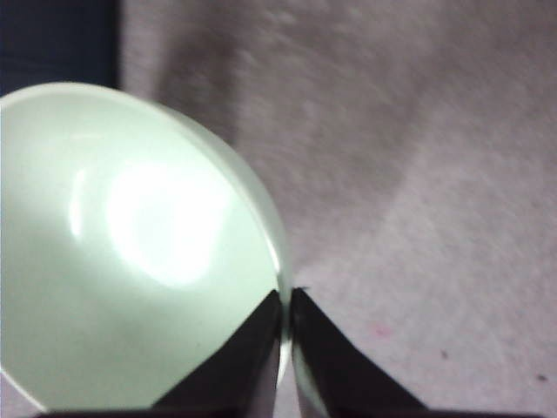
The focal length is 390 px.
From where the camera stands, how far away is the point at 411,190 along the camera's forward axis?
8.12 inches

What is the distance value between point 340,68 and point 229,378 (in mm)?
163

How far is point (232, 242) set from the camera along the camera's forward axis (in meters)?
0.17

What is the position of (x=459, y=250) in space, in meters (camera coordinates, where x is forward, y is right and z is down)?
(0.210, 0.092, 0.023)

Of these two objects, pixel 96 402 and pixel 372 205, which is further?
pixel 372 205

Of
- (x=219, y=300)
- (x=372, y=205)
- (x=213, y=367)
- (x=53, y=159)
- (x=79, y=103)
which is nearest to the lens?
(x=213, y=367)

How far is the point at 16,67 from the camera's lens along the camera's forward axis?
22.3 centimetres

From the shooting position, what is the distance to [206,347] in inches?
6.85

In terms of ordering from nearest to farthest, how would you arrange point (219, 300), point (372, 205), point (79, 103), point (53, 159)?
point (79, 103) → point (53, 159) → point (219, 300) → point (372, 205)

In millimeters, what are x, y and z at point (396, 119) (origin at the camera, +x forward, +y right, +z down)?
(199, 56, -44)

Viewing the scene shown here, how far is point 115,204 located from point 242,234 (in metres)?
0.06

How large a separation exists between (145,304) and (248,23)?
147 millimetres

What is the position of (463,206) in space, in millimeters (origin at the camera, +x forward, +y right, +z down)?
(204, 91, -1)

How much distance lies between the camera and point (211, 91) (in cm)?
21.2

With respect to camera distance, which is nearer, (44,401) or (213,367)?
(213,367)

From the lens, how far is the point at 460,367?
0.23 meters

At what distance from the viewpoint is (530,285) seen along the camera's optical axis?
0.21 meters

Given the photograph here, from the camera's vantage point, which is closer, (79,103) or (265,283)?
(79,103)

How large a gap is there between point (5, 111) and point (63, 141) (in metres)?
0.03

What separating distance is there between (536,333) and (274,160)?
0.17 meters

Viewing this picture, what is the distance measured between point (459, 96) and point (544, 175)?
57 mm

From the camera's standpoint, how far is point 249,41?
20.2cm

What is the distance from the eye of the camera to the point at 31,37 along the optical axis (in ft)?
0.72
